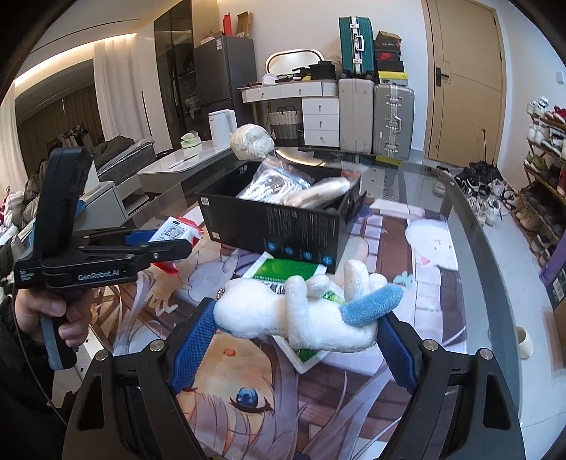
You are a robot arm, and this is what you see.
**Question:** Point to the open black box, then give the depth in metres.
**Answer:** column 283, row 226, 0.22 m

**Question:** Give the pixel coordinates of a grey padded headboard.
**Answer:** I can't find the grey padded headboard in this picture.

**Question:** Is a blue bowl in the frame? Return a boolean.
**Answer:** False

